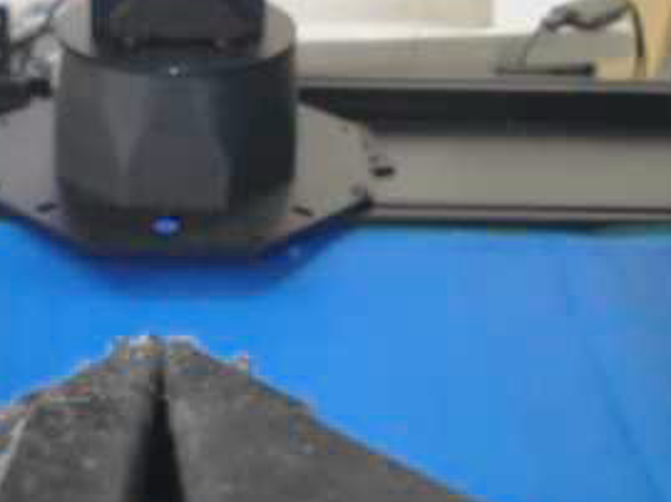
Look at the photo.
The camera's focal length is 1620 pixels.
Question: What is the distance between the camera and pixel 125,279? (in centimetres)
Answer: 71.9

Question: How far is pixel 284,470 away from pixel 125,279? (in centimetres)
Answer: 61.4

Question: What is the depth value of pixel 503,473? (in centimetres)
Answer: 61.5

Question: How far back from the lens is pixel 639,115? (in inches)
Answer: 36.9

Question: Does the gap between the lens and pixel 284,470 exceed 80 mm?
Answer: Yes

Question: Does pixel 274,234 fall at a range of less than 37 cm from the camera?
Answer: No

